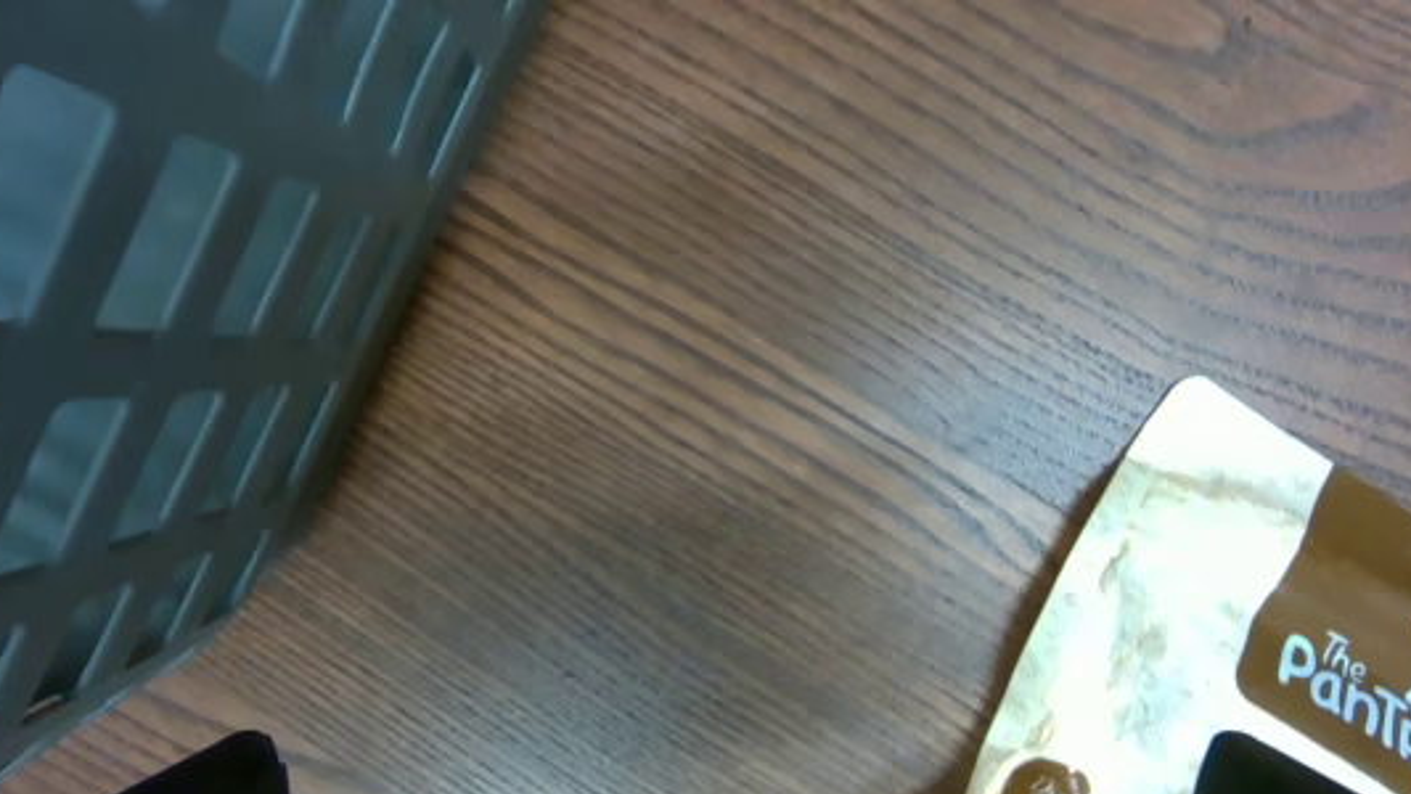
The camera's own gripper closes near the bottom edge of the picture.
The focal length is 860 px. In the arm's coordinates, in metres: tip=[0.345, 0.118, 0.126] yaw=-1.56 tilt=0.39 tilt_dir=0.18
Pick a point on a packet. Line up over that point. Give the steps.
Packet: at (1272, 612)
Where the gripper would land: (755, 573)
Gap right in the image ≈ 0.122 m
Gap up in the image ≈ -0.003 m
Image right, in the arm's axes = (cos(yaw), sin(yaw)) = (cos(-1.56), sin(-1.56)) = (0.011, -1.000)
Image up, in the arm's axes = (-sin(yaw), cos(yaw)) = (1.000, 0.011)
Move = gap right * image right + gap up * image up = 0.122 * (0.011, -1.000) + (-0.003) * (1.000, 0.011) = (-0.002, -0.122) m
Goal = tip + move = (0.345, 0.118) + (-0.002, -0.122) = (0.343, -0.004) m
Distance to move = sqrt((-0.002)^2 + (-0.122)^2) = 0.122 m
Lined up to begin with (within 0.02 m)? 0.122 >= 0.02, so no
